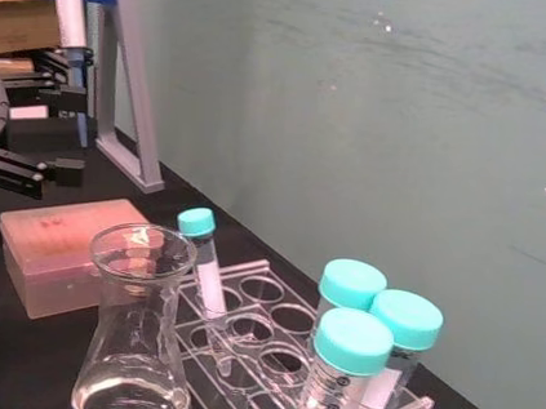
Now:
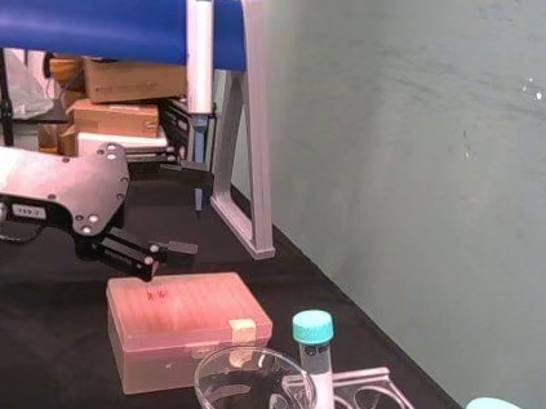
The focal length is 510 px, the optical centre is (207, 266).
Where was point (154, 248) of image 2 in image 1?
[42, 165]
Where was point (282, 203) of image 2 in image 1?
[169, 150]
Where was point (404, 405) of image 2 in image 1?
[283, 288]
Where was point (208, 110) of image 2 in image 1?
[83, 45]
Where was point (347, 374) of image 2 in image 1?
[233, 268]
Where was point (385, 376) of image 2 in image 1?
[266, 267]
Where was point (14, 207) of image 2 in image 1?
out of view
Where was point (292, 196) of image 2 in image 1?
[178, 142]
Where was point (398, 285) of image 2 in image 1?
[283, 216]
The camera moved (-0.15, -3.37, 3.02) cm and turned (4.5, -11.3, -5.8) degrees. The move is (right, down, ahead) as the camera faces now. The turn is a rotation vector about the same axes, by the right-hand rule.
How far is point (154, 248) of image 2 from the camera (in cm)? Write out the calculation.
Match in image 1: (42, 165)
Lens distortion: small
Corrected for the turn = (42, 165) rotated by (-4.5, 11.3, 5.8) degrees = (157, 199)
Disparity in y = 199 - 248 = -49 px
Pixels from centre = 199 - 266 = -67 px
Depth = (focal length · move down - pixels from centre · move ahead) / disparity = (510 · (-3.37) - (-67) · 3.02) / (-49) = (-1718.7 - (-202.34)) / (-49) = -1516.36 / (-49) = 30.9 cm
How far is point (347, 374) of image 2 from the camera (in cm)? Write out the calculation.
Match in image 1: (233, 268)
Lens distortion: small
Corrected for the turn = (233, 268) rotated by (-4.5, 11.3, 5.8) degrees = (334, 317)
Disparity in y = 317 - 374 = -57 px
Pixels from centre = 317 - 266 = 51 px
Depth = (focal length · move down - pixels from centre · move ahead) / disparity = (510 · (-3.37) - 51 · 3.02) / (-57) = (-1718.7 - 154.02) / (-57) = -1872.72 / (-57) = 32.9 cm
